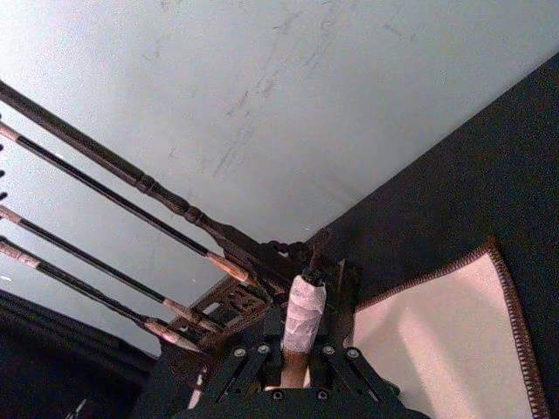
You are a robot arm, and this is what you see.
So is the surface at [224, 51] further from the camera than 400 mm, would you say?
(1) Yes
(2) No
(2) No
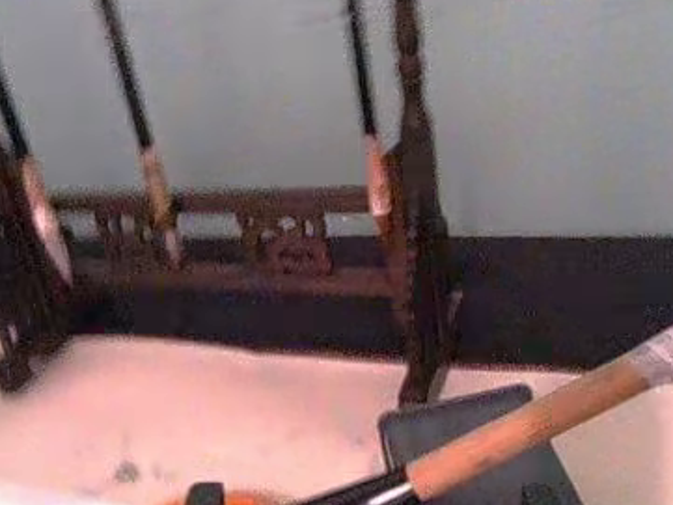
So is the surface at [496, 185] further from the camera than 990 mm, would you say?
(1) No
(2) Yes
(1) No
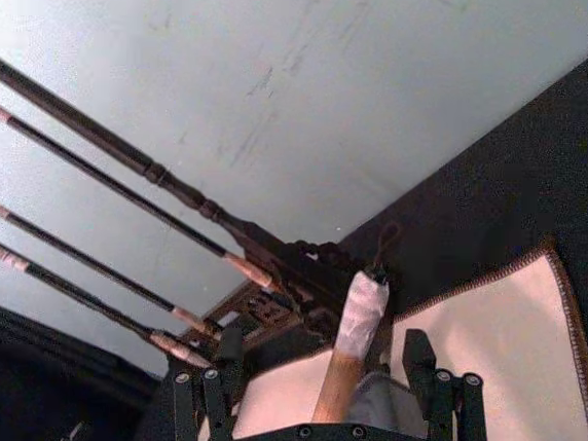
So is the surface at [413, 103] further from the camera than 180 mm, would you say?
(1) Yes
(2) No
(1) Yes
